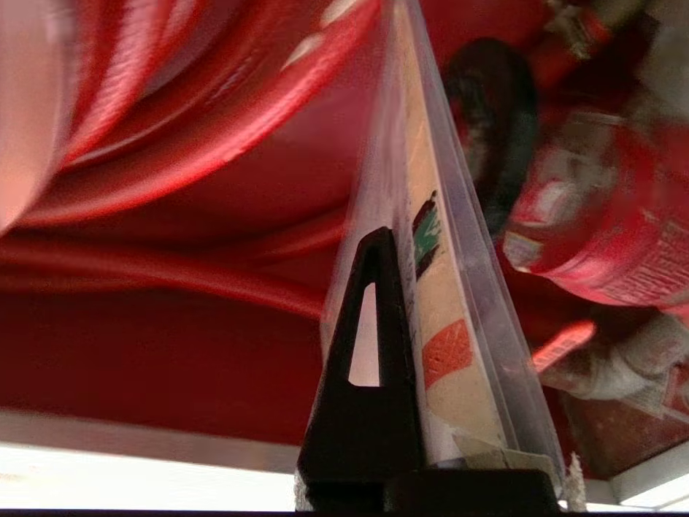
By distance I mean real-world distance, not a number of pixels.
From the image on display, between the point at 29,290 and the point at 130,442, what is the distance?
11.4cm

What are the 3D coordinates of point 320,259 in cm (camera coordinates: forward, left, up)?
(35.4, 1.7, -0.1)

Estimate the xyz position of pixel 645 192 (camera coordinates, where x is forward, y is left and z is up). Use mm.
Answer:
(208, -136, 30)

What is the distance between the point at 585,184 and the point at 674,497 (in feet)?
0.884

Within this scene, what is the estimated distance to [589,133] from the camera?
0.223 meters

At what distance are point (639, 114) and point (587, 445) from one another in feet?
0.998

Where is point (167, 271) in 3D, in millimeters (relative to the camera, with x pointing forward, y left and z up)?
(314, 116, -9)

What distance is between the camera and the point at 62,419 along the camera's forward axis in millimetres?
274

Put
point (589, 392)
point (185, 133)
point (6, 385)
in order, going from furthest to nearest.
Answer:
point (589, 392) → point (6, 385) → point (185, 133)

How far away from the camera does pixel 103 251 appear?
305mm

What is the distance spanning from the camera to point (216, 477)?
0.290 m

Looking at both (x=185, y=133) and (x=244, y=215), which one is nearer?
(x=185, y=133)

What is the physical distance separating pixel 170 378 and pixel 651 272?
282 mm

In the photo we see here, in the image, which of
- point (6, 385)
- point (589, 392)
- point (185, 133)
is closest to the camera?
point (185, 133)

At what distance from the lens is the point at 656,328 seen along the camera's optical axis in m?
0.345

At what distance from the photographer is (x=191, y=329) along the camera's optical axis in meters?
0.326

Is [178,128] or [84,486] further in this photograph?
[84,486]

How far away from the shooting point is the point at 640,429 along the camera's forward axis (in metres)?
0.370

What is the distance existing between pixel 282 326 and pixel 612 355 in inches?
10.45

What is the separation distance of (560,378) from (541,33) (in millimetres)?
262

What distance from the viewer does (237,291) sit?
1.069ft

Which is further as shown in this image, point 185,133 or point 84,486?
point 84,486

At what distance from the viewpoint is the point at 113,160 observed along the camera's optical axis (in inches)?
8.29
